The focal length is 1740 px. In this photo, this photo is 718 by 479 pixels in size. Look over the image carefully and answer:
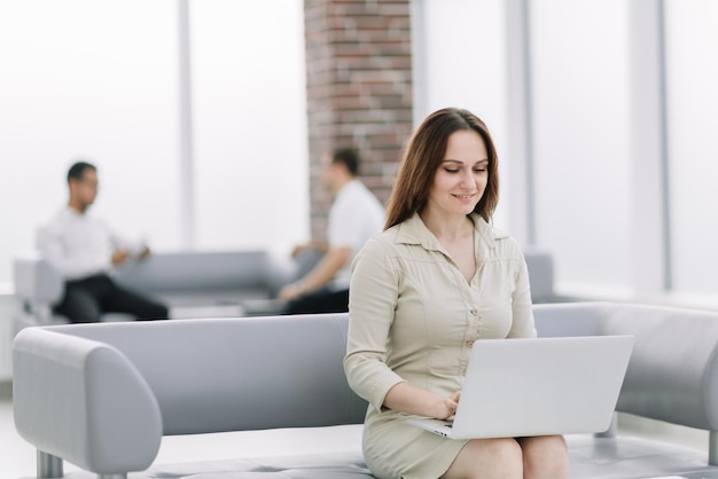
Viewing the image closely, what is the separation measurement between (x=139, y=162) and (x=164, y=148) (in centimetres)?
22

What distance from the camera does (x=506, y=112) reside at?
1178cm

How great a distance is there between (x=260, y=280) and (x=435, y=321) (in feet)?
25.8

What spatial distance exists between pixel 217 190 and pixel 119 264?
1.82 meters

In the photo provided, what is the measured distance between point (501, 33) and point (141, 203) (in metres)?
3.05

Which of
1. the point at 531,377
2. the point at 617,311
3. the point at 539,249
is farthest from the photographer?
the point at 539,249

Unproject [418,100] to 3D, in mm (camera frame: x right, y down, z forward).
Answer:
(457, -1079, 13450)

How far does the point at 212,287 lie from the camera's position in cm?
1231

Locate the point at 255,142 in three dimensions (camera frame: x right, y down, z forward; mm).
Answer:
(-800, -747, 13385)

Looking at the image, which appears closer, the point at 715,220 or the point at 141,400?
the point at 141,400

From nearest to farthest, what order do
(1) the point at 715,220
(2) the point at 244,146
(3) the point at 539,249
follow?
(1) the point at 715,220 → (3) the point at 539,249 → (2) the point at 244,146

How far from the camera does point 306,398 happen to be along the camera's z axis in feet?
16.9

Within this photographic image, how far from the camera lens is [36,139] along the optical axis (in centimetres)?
1252

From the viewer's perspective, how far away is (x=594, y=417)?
436 cm

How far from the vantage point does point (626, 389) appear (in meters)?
5.40

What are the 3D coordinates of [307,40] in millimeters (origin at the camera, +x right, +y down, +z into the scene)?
(-391, -1524, 13299)

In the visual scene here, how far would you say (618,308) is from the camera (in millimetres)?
5716

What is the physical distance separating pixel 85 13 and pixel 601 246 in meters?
4.42

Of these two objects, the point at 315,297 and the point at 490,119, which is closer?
the point at 315,297

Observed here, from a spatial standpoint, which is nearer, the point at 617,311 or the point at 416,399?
the point at 416,399

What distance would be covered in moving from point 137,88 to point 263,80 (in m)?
1.01

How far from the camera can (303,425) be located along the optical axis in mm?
5142

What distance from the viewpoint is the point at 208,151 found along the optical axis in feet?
43.3
